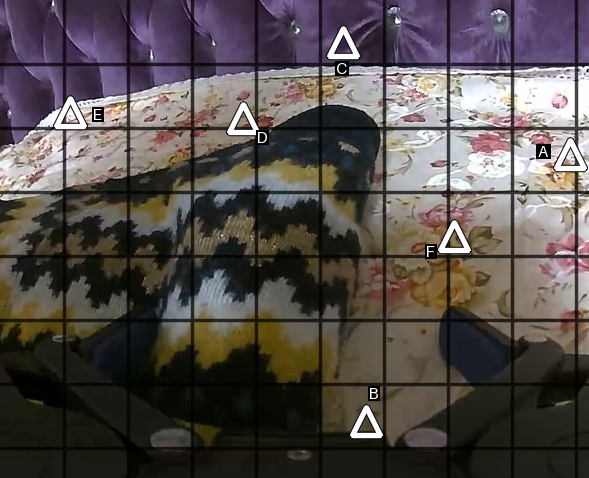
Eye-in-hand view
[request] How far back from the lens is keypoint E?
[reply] 46.5 cm
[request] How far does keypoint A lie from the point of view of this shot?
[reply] 19.3 cm
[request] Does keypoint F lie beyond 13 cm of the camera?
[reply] Yes
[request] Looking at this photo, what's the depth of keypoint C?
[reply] 32.4 cm
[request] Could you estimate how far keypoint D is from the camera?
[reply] 31.7 cm
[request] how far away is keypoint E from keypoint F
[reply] 47.8 cm
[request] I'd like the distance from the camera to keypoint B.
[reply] 11.9 cm
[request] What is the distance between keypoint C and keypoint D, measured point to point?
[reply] 10.5 cm
